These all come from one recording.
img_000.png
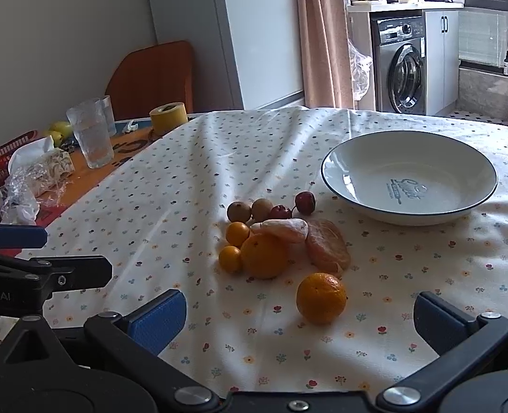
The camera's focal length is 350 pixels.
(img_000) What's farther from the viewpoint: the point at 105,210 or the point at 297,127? the point at 297,127
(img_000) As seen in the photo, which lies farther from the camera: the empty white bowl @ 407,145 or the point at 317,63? the point at 317,63
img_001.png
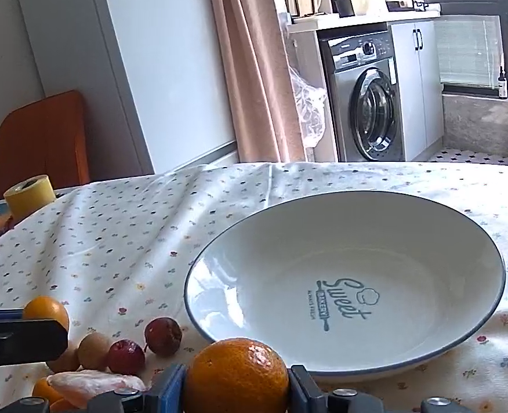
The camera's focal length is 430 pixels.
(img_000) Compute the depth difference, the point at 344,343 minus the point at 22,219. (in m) around -0.255 m
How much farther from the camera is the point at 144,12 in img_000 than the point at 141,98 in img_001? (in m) 0.276 m
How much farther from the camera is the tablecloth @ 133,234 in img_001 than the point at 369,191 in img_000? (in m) 0.062 m
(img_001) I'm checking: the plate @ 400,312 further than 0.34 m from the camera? no
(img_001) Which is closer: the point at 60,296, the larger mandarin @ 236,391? the larger mandarin @ 236,391
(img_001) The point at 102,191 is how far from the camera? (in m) around 0.645 m
